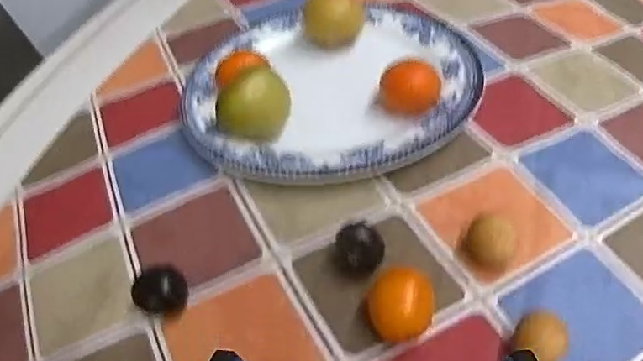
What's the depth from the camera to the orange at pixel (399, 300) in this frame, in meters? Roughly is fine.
0.22
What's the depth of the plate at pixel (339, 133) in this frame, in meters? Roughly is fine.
0.33
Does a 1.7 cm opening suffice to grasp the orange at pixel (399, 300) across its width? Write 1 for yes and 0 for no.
0
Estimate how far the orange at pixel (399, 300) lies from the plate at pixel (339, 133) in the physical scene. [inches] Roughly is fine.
6
